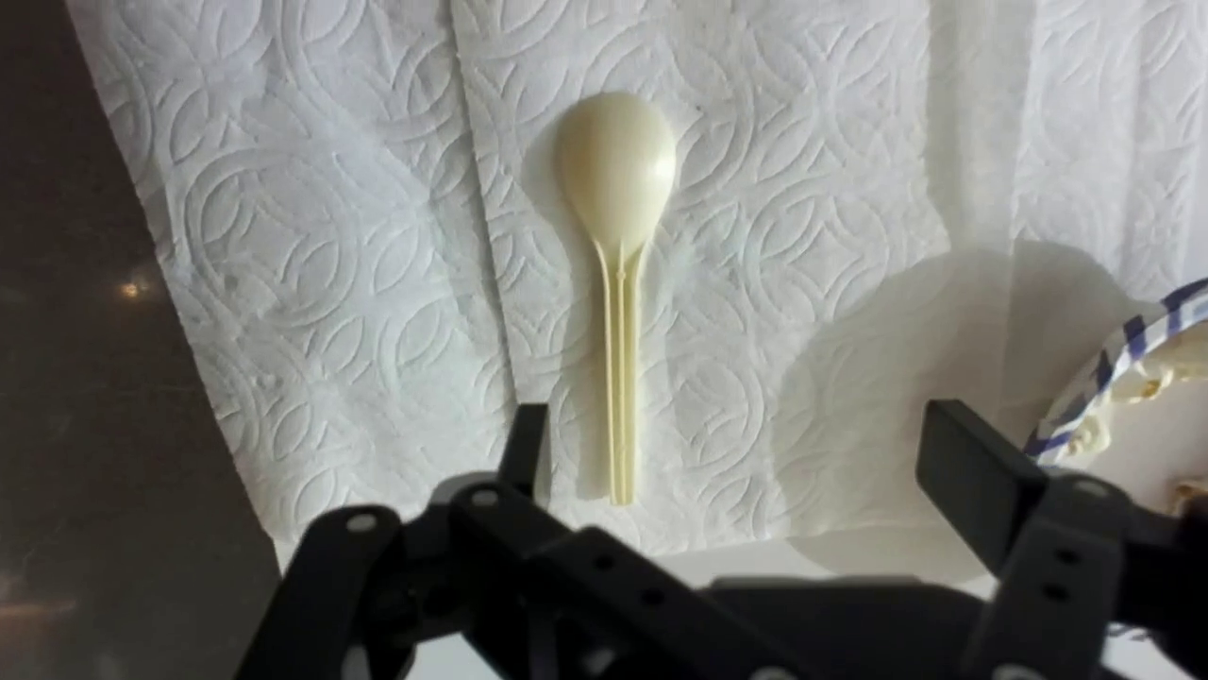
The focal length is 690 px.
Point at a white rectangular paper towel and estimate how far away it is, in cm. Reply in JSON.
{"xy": [824, 298], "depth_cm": 24.7}
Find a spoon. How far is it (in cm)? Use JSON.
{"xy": [614, 133], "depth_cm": 21.9}
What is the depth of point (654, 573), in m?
0.09
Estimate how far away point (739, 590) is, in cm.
9.4
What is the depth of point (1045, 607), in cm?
8.2
